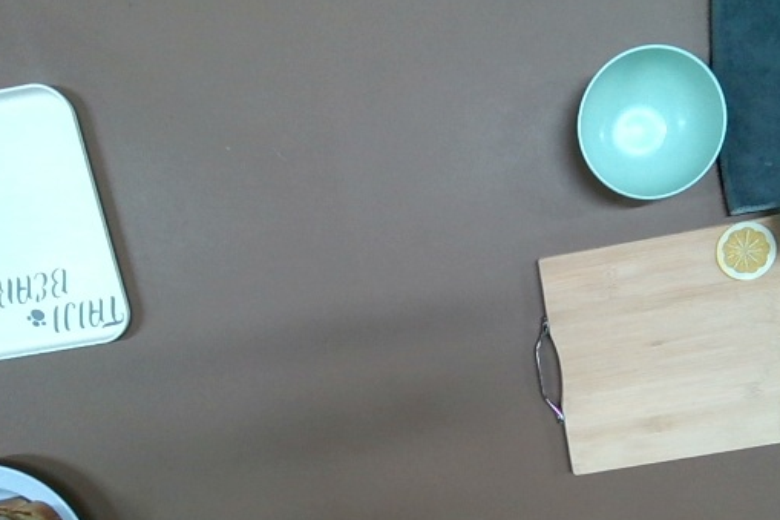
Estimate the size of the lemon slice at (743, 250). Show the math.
Physical size ≈ 5.9 cm
Opposite edges: (716, 250), (776, 250)
Size in the image = 776 − 716 = 60 px
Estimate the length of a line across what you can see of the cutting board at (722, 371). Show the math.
Physical size ≈ 23.4 cm
Opposite edges: (699, 231), (735, 449)
Size in the image = √((735 − 699)² + (449 − 231)²) = 221 px
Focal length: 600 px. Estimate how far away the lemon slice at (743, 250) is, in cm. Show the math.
Depth = focal length × physical size ÷ size in the image = 600 × 5.9 ÷ 60 = 59.0 cm
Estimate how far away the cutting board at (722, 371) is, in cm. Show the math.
Depth = focal length × physical size ÷ size in the image = 600 × 23.4 ÷ 221 = 63.5 cm
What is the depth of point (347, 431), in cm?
64.9
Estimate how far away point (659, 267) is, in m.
0.597
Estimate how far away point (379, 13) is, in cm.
56.7
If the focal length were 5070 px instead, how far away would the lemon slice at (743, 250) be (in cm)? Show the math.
Depth = focal length × physical size ÷ size in the image = 5070 × 5.9 ÷ 60 = 498.6 cm
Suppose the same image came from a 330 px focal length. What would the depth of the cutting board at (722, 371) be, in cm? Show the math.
Depth = focal length × physical size ÷ size in the image = 330 × 23.4 ÷ 221 = 34.9 cm
